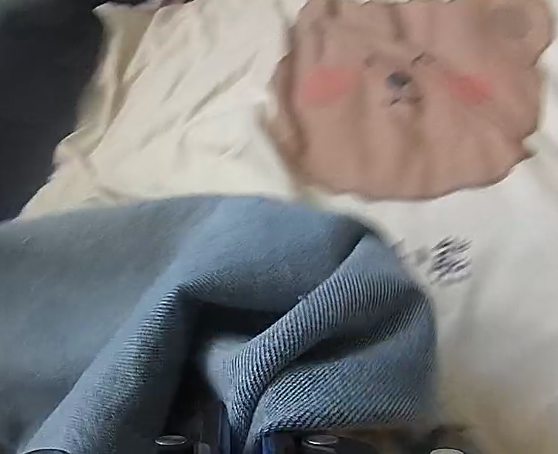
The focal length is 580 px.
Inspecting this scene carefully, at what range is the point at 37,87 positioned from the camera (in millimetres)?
540

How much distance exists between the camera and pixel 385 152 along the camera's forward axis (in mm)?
325

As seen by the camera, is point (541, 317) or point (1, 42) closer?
point (541, 317)

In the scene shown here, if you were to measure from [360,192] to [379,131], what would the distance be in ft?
0.140

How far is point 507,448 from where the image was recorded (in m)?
0.209

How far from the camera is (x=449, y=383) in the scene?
0.239 meters

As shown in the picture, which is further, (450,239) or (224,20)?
(224,20)

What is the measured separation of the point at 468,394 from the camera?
23.2 cm

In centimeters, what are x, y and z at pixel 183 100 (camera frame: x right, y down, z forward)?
(-7.8, -10.5, 46.3)

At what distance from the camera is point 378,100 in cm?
34.8

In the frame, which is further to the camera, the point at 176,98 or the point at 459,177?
the point at 176,98

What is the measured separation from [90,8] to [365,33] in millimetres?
339

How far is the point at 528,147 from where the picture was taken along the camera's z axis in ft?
0.908

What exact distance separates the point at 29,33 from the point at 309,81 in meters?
0.349

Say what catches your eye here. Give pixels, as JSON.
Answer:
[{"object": "denim garment", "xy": [114, 311]}]

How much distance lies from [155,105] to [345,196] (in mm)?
230

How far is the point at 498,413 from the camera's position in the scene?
0.721 ft

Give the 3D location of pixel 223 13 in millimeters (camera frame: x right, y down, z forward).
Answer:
(-49, -196, 502)
